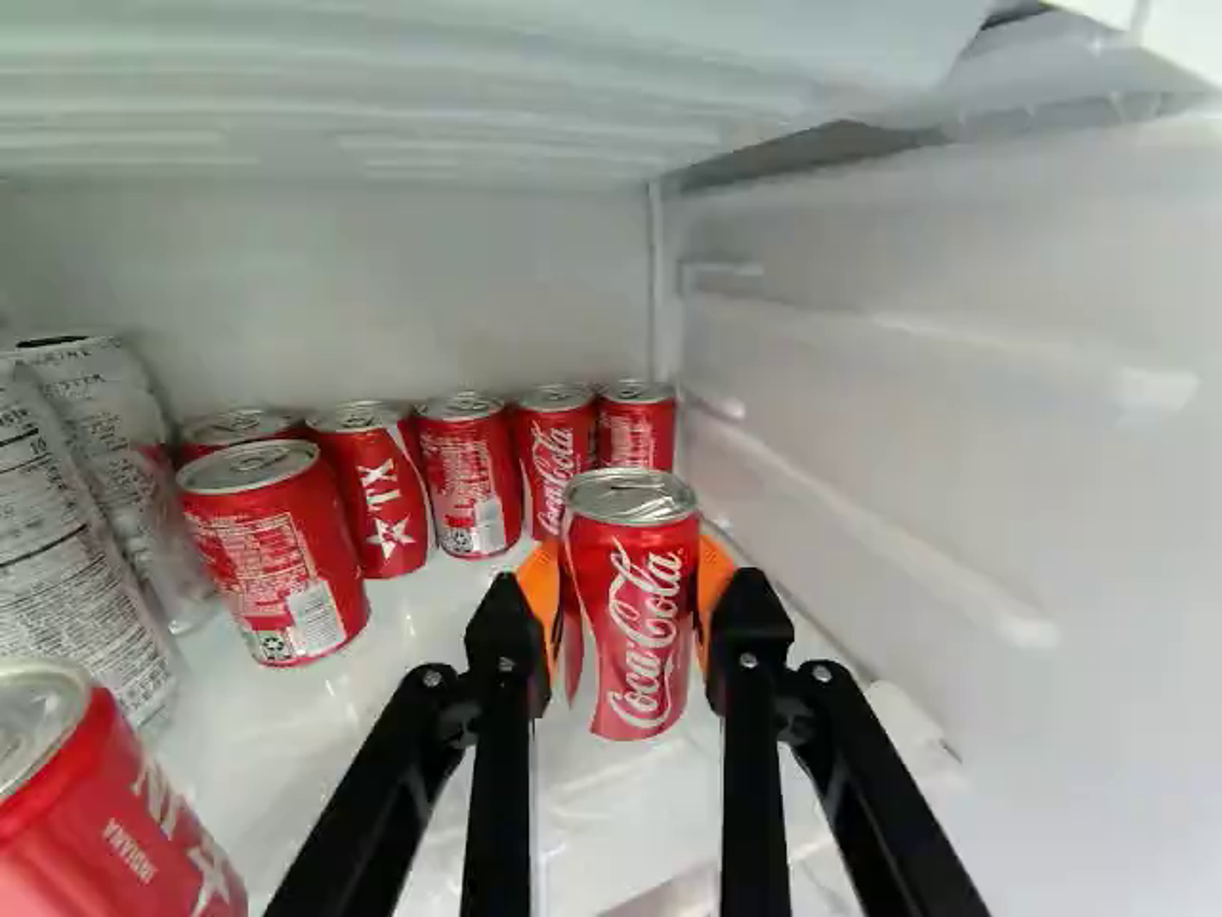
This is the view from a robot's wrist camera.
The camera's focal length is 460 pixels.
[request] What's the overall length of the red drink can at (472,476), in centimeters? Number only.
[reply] 10.6
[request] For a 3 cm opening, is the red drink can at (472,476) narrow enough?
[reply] no
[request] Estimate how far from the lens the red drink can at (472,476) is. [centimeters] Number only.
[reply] 27.8
